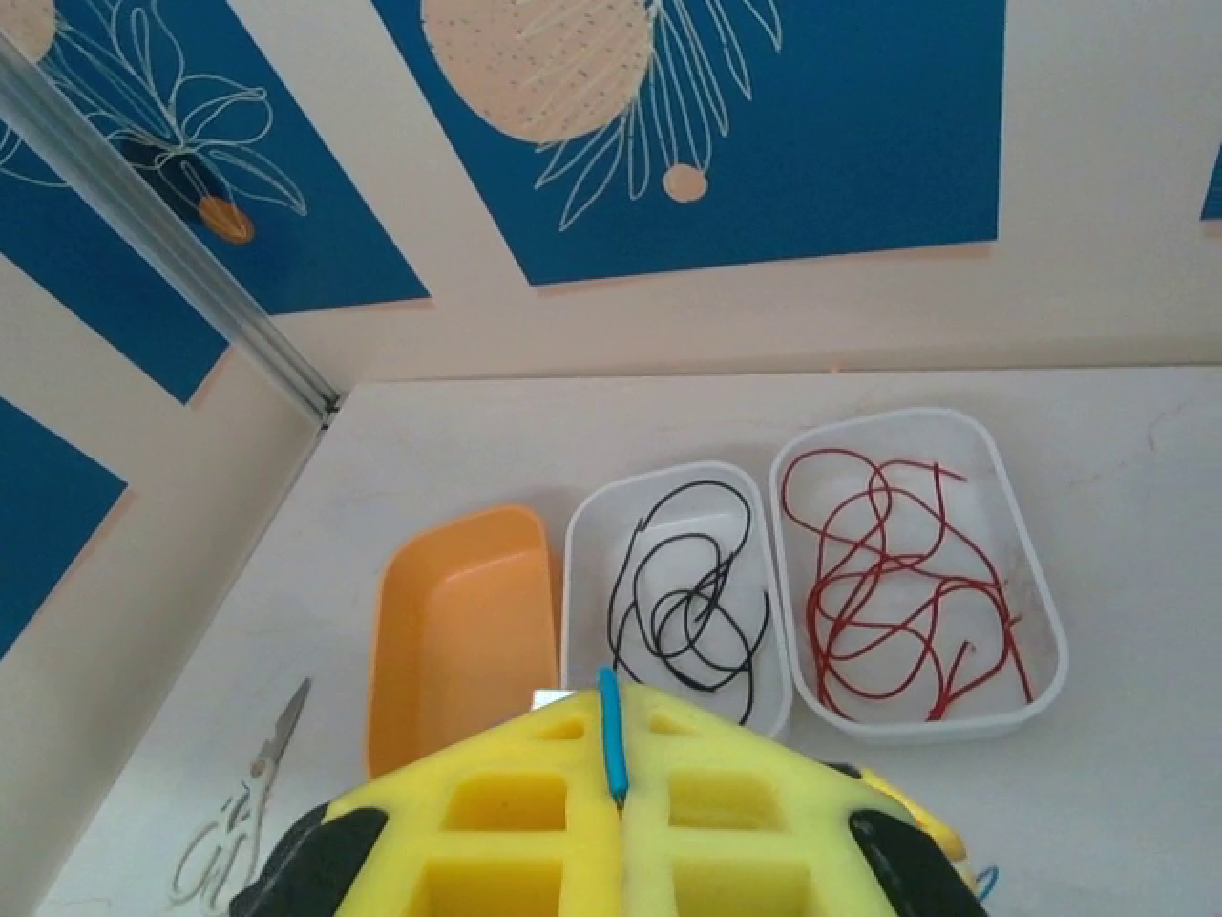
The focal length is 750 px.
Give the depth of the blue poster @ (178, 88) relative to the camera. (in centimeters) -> roughly 66.1 centimetres
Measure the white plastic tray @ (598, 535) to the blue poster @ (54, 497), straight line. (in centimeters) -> roughly 54.1 centimetres
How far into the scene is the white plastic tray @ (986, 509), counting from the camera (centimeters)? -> roughly 56.6 centimetres
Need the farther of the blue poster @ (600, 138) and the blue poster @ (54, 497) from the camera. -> the blue poster @ (54, 497)
